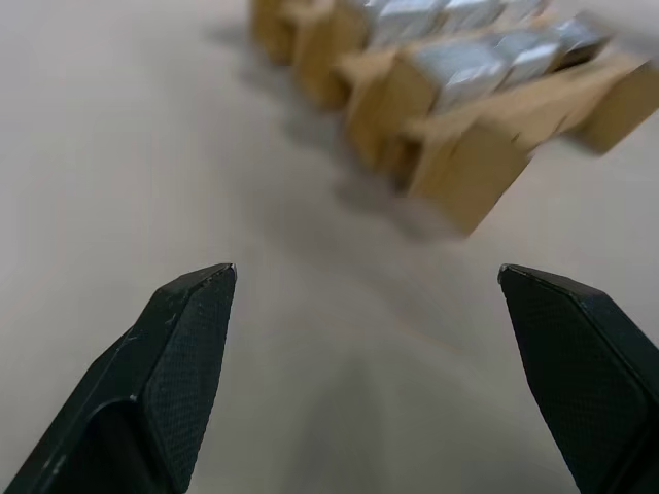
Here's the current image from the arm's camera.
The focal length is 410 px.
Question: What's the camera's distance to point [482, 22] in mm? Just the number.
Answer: 213

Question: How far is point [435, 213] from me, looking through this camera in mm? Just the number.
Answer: 166

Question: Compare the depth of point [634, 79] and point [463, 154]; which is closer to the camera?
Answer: point [463, 154]

